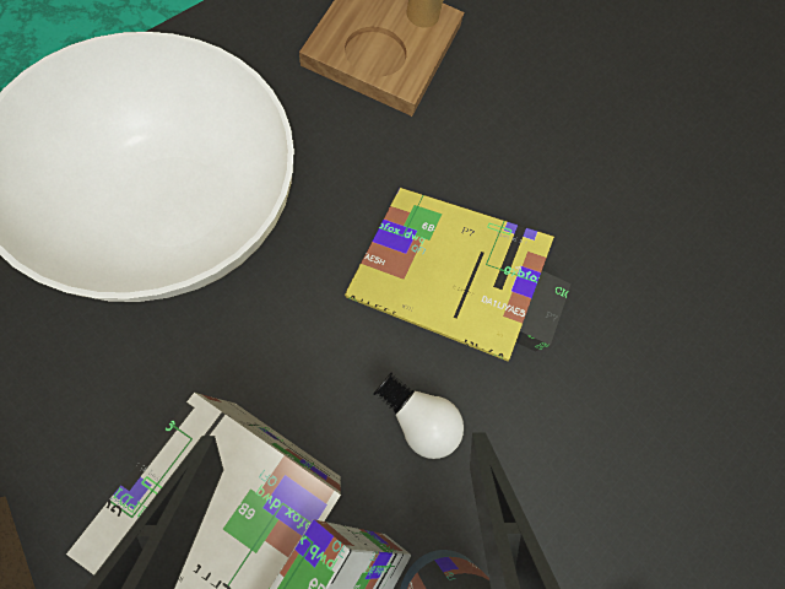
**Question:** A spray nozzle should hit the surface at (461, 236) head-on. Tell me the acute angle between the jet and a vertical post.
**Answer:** 13 deg

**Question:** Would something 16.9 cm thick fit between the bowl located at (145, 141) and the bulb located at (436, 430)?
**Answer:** No

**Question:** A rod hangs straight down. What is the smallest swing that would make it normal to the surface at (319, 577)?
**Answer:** 26 deg

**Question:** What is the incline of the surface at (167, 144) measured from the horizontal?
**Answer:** 11 deg

